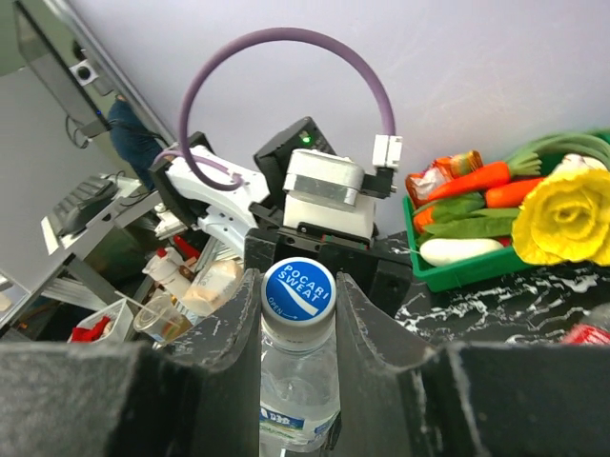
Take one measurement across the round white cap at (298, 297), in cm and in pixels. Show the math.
Actual size ≈ 3.5 cm
Edges: (298, 257), (298, 349)
Size in pixels = 349 − 257 = 92 px
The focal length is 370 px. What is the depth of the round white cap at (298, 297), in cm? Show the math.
Distance = focal length × actual size ÷ size in pixels = 370 × 3.5 ÷ 92 = 14.1 cm
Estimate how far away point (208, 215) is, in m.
0.56
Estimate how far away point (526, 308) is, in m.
0.54
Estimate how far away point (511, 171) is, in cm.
65.0
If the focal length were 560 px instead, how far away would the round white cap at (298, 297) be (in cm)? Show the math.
Distance = focal length × actual size ÷ size in pixels = 560 × 3.5 ÷ 92 = 21.3 cm
